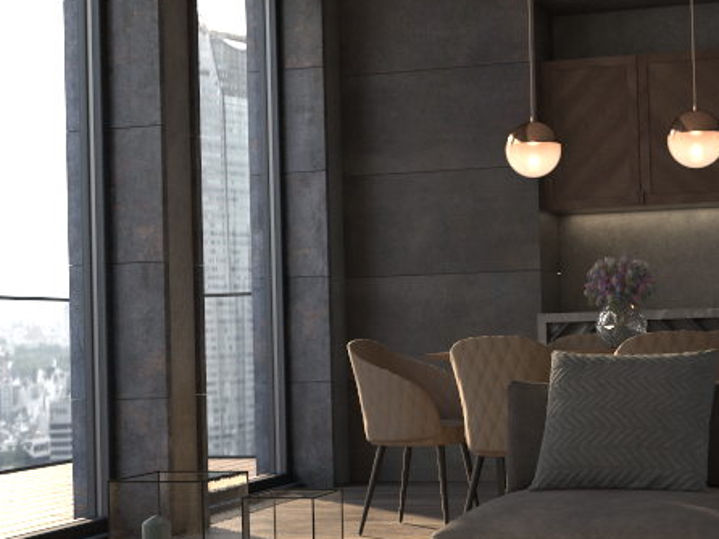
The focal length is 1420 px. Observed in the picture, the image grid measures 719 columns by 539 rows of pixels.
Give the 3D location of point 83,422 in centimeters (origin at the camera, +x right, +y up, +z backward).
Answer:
(-118, -66, -626)

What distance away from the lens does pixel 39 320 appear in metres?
5.99

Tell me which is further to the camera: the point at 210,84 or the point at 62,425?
the point at 210,84

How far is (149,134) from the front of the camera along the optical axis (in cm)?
642

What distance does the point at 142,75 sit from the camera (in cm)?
644

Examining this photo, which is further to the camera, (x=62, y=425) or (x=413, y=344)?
(x=413, y=344)

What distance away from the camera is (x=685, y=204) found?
7.96m

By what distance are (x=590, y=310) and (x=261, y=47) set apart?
245cm

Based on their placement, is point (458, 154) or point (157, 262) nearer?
point (157, 262)

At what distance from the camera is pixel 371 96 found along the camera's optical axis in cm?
846

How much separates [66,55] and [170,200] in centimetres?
77

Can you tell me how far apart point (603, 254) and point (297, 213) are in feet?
6.01

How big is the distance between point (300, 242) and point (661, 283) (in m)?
2.13

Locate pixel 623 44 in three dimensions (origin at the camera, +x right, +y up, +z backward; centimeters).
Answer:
(157, 134, -842)

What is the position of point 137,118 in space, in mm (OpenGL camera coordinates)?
(-974, 666, -6444)

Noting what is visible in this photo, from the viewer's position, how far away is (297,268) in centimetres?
823

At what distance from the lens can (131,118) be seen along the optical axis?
21.2 feet

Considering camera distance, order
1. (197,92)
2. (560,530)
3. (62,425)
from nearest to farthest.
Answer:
(560,530), (62,425), (197,92)

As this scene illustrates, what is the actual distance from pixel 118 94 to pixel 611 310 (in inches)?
94.5

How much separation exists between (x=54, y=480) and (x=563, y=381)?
2632 millimetres

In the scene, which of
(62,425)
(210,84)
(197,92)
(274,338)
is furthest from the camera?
(274,338)

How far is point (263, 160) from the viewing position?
8124 mm

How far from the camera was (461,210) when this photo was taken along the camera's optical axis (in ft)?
27.0
